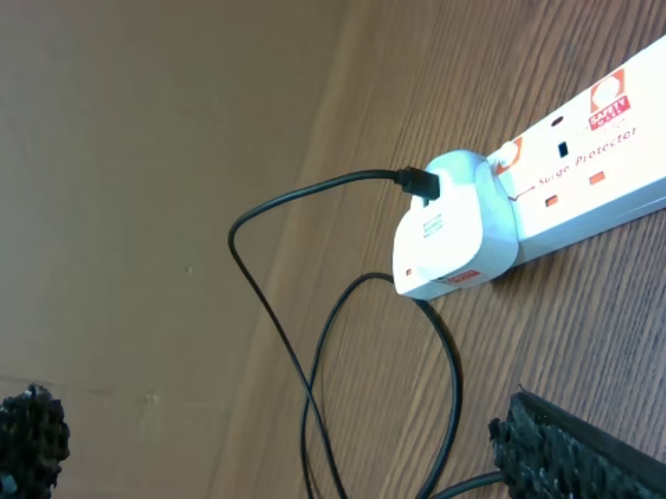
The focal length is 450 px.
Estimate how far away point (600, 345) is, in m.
0.203
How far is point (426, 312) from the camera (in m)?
0.309
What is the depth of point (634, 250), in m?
0.199
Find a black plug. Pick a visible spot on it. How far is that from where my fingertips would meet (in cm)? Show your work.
Where the fingertips would meet: pixel (287, 412), depth ≈ 9.5 cm
Black plug: pixel (421, 182), depth ≈ 23.8 cm
Forward = object depth - fingertip depth = 23.8 - 9.5 = 14.3 cm
Right of the fingertips ≈ 7.0 cm
Down from the fingertips ≈ -6.9 cm
Straight-line distance = √(forward² + right² + down²) = √(14.3² + 7.0² + (-6.9)²) = 17.4 cm
